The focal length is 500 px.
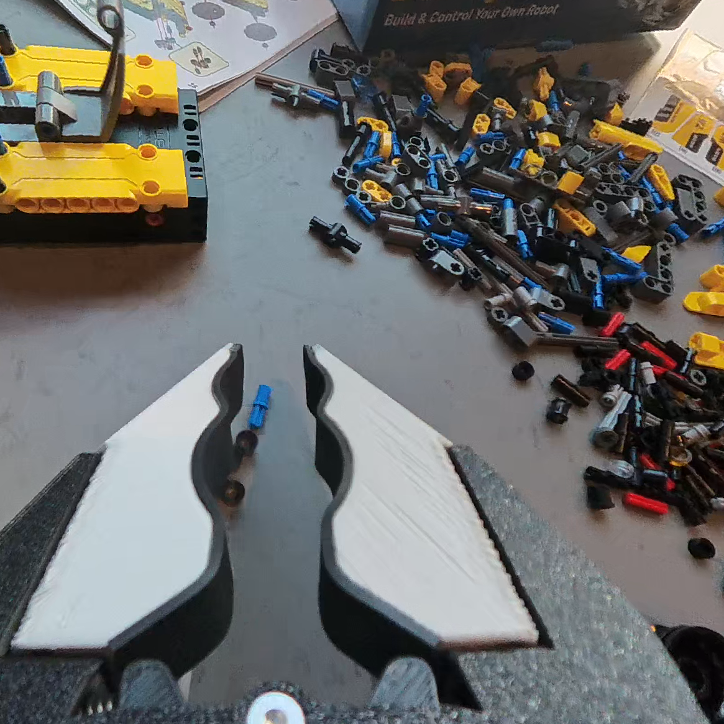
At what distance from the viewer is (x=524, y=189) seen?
267 millimetres

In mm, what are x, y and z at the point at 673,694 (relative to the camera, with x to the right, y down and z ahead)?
(35, 39, 62)

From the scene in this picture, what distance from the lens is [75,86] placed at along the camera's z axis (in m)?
0.173

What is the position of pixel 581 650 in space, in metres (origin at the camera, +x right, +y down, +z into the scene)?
(0.026, 0.037, 0.065)

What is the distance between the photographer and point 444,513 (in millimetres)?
84

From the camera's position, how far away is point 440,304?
8.87 inches

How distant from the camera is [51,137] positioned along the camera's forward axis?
0.161 m

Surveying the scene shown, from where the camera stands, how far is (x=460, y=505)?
0.281ft

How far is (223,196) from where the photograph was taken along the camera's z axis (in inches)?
8.50

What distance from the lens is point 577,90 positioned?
314 mm

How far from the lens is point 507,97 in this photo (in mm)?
299

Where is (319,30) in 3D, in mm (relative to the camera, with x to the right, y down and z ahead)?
(-28, -175, 283)

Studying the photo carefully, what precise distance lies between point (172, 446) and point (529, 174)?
9.23 inches
